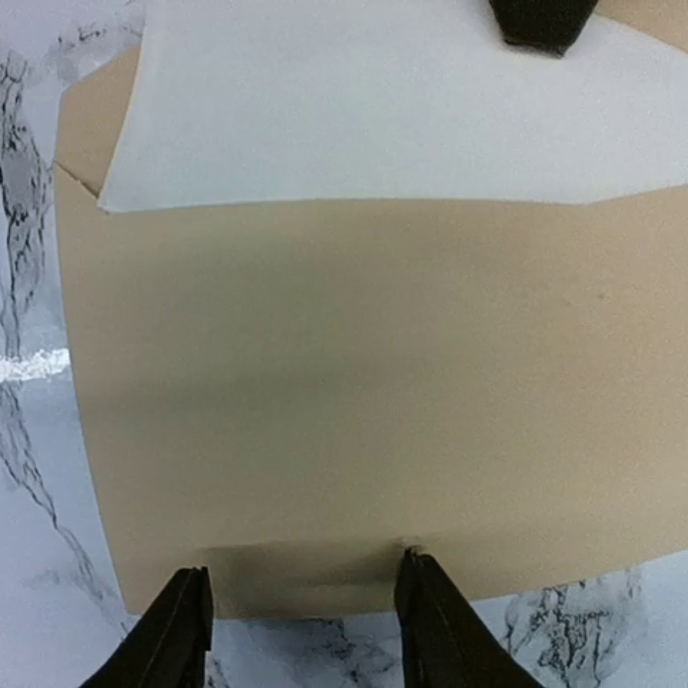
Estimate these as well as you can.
What's the left-right separation from the fingertips to the tan envelope? Answer: 4.3 cm right
How far in the gripper's pointing direction does the tan envelope lie beyond the fingertips? Answer: about 1.7 cm
From the end effector's own viewpoint, up or down to point at the tan envelope? Answer: up
